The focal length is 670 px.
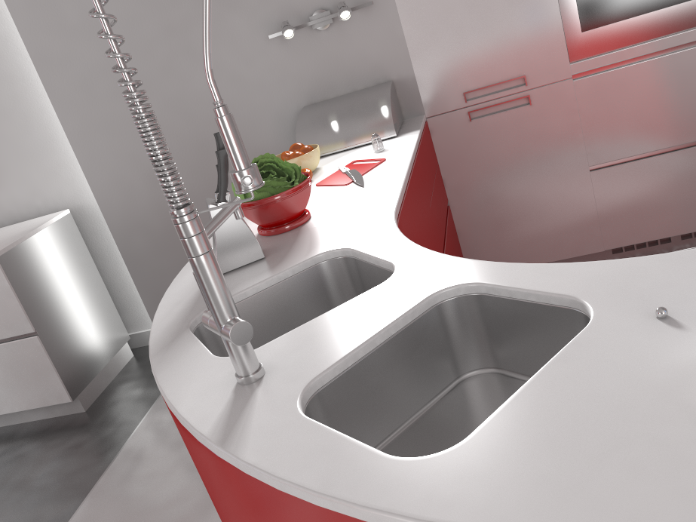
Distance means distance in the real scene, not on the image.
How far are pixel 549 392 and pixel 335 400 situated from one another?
0.37 metres

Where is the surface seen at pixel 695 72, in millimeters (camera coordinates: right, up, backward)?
(1343, 730, -2593)

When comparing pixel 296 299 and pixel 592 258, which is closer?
pixel 296 299

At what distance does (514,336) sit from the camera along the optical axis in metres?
1.18

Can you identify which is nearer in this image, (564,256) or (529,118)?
(529,118)

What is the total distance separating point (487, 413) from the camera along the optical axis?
114 centimetres

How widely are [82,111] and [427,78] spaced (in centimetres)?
159

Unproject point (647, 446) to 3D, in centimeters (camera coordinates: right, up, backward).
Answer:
(32, -20, -71)

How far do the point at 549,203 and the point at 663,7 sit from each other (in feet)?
2.81

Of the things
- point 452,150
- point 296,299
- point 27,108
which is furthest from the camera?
point 27,108

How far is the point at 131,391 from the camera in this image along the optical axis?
130 inches

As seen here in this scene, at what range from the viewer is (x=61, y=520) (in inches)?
97.6

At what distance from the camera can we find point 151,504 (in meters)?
2.40

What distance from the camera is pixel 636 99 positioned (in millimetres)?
2669

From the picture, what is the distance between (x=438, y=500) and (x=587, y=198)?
93.8 inches

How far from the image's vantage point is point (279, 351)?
1.18 metres

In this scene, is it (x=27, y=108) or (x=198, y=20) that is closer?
(x=198, y=20)

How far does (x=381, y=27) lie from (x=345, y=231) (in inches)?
53.3

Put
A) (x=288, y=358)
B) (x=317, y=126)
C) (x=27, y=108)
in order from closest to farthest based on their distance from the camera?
(x=288, y=358)
(x=317, y=126)
(x=27, y=108)

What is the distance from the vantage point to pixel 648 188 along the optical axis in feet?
9.19

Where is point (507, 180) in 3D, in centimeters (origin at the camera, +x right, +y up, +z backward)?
(68, 35, -288)

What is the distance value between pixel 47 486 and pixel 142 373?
33.1 inches

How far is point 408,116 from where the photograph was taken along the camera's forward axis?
285 cm
